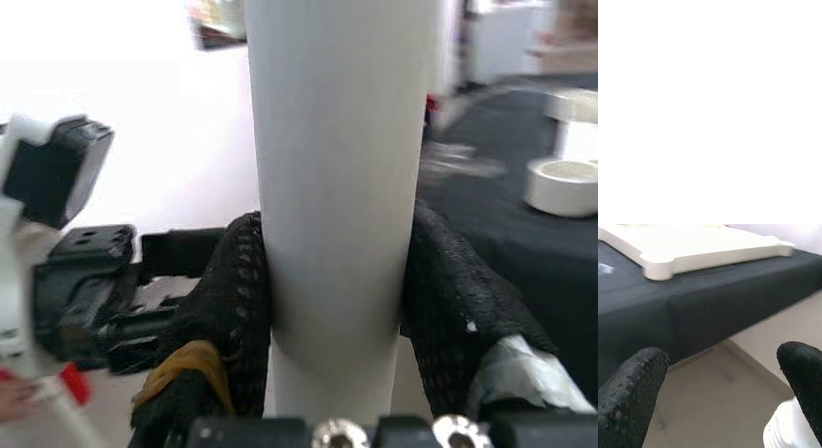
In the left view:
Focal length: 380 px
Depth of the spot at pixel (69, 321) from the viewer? Seen from the camera, the spot at pixel (69, 321) lies at a depth of 5.2in.
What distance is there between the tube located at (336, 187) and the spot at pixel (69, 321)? Taking depth into account, the tube located at (336, 187) and the spot at pixel (69, 321) are 4.7in apart.
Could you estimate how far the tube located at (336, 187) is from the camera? The depth of the tube located at (336, 187) is 2.6in.
